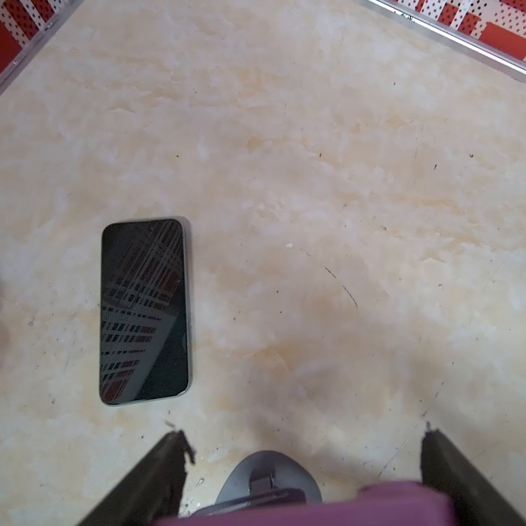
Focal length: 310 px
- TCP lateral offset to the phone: left 13 cm
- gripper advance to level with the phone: 16 cm
